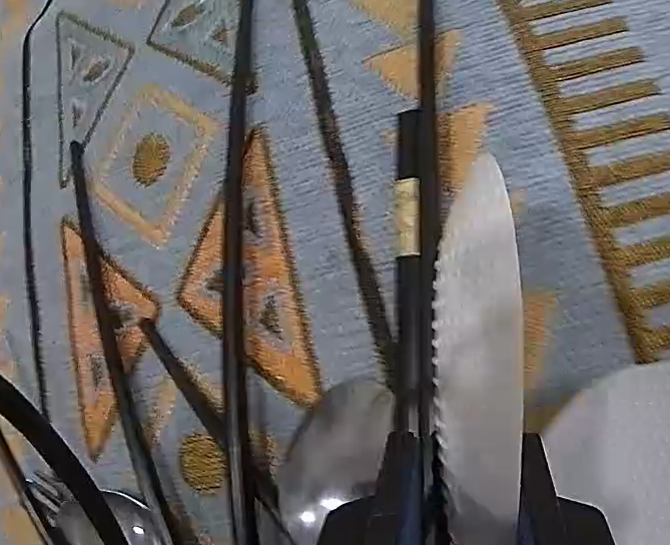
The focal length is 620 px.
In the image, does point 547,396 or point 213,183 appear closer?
point 547,396

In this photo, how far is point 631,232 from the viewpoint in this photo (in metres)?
0.130

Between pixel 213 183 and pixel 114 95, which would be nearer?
pixel 213 183

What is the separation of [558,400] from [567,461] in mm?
17

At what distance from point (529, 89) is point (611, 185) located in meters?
0.033

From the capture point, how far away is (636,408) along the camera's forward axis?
0.374ft

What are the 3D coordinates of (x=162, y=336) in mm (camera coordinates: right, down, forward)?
(-53, 19, 182)

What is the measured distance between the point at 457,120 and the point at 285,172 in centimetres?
5.0

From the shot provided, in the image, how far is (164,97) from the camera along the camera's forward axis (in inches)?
7.85

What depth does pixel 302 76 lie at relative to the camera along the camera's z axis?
17.6 centimetres

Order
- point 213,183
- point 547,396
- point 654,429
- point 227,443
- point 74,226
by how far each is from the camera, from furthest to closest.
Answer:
point 74,226
point 213,183
point 227,443
point 547,396
point 654,429

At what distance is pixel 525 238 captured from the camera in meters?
0.141

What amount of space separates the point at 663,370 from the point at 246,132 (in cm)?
13.1

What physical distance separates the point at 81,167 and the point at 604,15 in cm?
17.9

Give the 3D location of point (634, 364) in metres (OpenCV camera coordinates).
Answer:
(0.066, 0.020, 0.125)

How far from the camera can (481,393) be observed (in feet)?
0.380

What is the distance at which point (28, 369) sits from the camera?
8.20 inches

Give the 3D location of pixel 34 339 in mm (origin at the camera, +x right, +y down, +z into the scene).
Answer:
(-112, 23, 209)

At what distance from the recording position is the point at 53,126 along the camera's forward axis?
22.5 cm

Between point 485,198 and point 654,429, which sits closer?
point 654,429

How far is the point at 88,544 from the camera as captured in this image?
0.605 ft

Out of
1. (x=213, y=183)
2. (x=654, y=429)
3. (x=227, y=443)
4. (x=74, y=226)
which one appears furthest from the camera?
(x=74, y=226)

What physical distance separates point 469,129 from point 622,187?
0.041 meters
